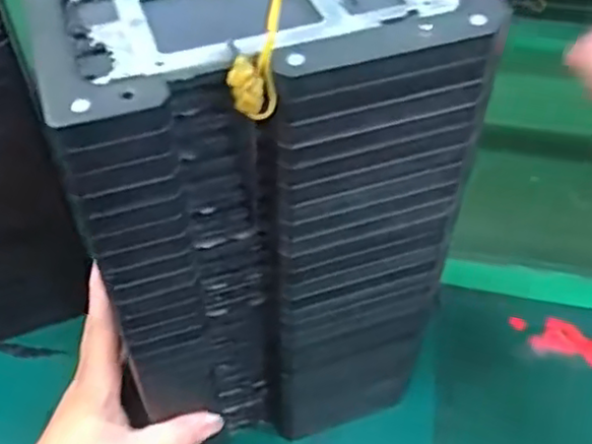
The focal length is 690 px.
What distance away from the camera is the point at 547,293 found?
58.8 centimetres

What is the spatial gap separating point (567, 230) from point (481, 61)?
0.446 meters

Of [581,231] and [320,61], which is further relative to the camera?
[581,231]

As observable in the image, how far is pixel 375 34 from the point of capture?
277 millimetres

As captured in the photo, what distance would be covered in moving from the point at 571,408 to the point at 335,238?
28.4cm

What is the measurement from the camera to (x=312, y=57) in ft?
0.871

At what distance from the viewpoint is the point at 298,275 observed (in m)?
0.351

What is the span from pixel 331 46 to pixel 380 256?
132 mm

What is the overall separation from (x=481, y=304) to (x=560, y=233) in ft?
0.537

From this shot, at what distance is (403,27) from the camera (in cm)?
28.0

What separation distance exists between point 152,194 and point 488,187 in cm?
50.5

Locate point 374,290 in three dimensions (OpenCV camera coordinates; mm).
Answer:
(44, 38, 387)

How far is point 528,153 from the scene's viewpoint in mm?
686

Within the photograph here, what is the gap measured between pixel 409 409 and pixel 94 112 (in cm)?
36.0

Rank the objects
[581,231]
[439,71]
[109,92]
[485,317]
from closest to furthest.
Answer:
[109,92]
[439,71]
[485,317]
[581,231]

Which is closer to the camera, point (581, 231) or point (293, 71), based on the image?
point (293, 71)

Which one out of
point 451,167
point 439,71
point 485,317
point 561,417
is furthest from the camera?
point 485,317

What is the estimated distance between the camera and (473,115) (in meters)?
0.311

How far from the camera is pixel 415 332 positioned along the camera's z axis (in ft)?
1.472

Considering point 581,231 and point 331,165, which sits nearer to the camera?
point 331,165

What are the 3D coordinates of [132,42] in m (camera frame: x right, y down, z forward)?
(-0.066, -0.073, 0.277)

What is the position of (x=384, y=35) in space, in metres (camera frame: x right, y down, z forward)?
(0.035, -0.074, 0.277)
